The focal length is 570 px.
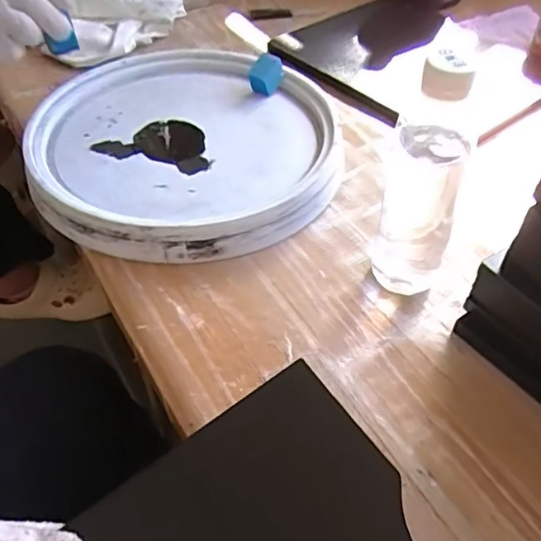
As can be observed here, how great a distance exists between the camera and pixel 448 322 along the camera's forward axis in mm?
435

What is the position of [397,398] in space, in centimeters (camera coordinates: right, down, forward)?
(8.9, 8.9, 38.7)

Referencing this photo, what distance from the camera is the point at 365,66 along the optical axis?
0.674 metres

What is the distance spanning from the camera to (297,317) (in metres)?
0.438

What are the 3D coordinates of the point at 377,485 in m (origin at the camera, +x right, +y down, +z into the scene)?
(0.070, 0.140, 0.359)

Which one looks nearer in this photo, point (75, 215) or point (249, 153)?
point (75, 215)

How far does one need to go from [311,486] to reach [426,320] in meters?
0.159

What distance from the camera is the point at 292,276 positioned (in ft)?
1.525

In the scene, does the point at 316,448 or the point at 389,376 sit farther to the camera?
the point at 389,376

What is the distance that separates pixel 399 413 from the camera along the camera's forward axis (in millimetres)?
381

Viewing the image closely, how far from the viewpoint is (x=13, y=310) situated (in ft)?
3.637

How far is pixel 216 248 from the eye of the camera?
1.547 feet

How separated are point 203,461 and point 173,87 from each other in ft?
1.378

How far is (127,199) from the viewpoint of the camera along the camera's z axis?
1.660 feet

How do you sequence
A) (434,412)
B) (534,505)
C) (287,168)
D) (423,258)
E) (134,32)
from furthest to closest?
(134,32) → (287,168) → (423,258) → (434,412) → (534,505)

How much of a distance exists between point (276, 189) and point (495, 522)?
0.307 meters

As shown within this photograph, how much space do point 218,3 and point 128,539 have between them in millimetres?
705

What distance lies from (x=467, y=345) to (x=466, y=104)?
1.084 ft

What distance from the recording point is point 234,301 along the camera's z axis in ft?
1.485

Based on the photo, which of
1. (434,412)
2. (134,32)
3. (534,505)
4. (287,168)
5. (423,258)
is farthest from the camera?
(134,32)

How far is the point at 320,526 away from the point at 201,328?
0.166 meters

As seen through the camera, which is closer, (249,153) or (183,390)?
(183,390)

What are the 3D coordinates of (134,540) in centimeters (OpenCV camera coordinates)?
(-8.6, 17.0, 34.8)
